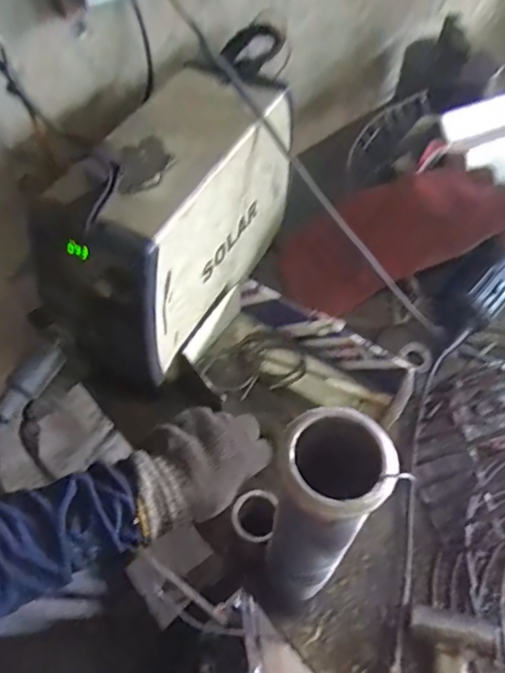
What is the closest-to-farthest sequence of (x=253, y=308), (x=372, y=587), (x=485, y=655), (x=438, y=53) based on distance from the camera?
(x=485, y=655) → (x=372, y=587) → (x=253, y=308) → (x=438, y=53)

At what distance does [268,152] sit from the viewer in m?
0.569

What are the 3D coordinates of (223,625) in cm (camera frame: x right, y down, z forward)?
(-5.6, 55.6, 96.8)

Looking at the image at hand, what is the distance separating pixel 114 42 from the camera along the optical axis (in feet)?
1.908

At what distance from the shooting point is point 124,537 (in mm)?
414

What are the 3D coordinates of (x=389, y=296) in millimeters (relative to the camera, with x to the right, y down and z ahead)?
(166, -48, 611)

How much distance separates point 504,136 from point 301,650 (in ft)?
2.278

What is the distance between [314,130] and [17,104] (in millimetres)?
544

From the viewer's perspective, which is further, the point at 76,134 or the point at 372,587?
the point at 76,134

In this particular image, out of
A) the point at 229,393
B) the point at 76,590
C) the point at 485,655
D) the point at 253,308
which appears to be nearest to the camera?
the point at 485,655

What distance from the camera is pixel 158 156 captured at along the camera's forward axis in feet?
1.604

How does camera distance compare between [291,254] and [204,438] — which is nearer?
[204,438]

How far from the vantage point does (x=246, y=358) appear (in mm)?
617

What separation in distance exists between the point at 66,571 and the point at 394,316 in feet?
1.445

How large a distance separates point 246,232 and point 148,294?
204 mm

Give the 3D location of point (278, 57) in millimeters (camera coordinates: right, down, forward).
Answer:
(33, -355, 640)

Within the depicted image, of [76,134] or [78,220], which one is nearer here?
[78,220]

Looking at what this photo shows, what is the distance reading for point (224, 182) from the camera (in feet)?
1.671

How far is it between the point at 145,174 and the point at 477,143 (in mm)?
475

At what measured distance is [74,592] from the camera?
1.004 m

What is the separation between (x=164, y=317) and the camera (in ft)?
1.627

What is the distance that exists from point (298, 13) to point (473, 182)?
13.85 inches

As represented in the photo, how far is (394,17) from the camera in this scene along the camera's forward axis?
876 millimetres
